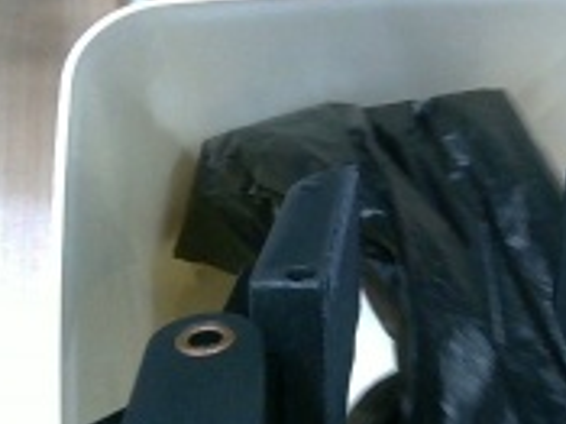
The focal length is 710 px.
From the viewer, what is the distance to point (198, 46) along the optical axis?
0.640 ft

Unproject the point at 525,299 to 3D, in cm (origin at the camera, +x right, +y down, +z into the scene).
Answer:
(5.7, 2.1, 15.9)

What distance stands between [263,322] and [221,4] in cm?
12.8

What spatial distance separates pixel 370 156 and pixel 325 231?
0.115 metres

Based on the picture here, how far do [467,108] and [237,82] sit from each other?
67 mm

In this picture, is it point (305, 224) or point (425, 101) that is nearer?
point (305, 224)

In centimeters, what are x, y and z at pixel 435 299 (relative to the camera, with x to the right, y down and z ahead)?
(3.5, 2.0, 16.0)

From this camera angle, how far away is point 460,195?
0.592ft

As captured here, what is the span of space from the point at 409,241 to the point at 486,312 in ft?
0.087

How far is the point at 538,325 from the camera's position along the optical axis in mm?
153

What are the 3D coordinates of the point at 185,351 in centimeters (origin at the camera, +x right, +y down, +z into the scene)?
(-0.9, 1.3, 7.0)

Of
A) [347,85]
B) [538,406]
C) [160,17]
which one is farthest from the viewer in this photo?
[347,85]

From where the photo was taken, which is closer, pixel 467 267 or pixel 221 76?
pixel 467 267

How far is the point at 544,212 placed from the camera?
0.579 feet

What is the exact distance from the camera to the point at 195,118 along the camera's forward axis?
0.709 ft

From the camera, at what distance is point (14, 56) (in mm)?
360

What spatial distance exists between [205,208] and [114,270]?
4.0cm

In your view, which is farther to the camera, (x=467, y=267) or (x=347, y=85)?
(x=347, y=85)

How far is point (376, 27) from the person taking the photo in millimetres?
194

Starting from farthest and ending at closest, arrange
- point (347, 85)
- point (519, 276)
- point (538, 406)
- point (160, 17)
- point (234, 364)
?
point (347, 85) → point (160, 17) → point (519, 276) → point (538, 406) → point (234, 364)

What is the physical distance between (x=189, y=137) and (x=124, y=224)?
0.033 meters

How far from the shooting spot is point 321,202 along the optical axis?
0.093m

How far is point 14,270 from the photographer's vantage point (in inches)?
11.96
